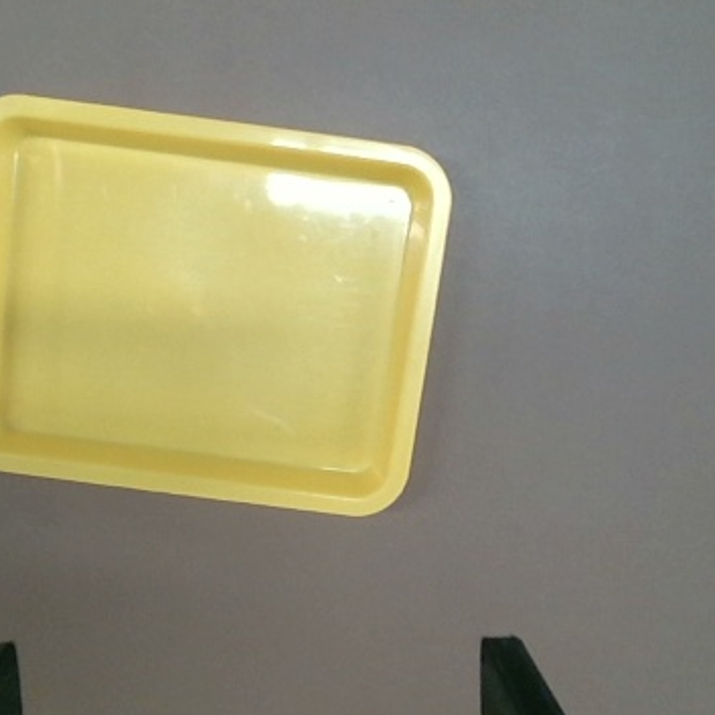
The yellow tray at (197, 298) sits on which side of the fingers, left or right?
left
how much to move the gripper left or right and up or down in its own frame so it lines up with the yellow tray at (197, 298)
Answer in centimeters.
left: 6.2 centimeters, then up: 6.2 centimeters
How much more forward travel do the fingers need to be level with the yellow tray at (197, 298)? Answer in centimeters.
41.9 centimeters
